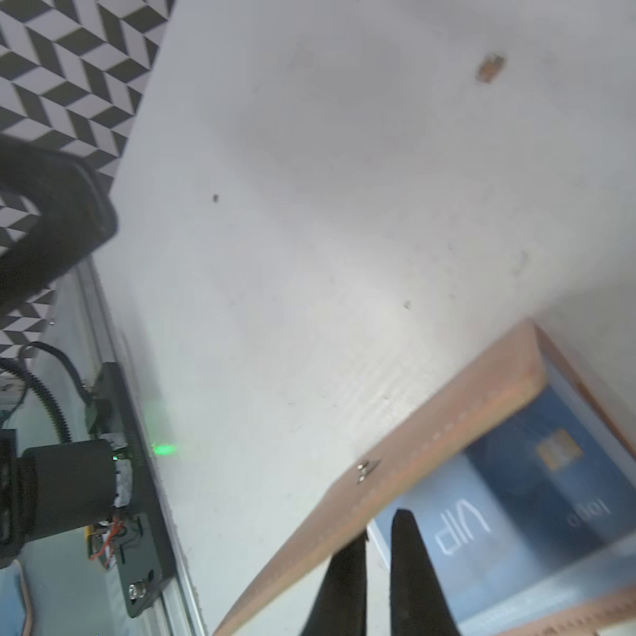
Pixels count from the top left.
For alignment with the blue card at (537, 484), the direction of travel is right.
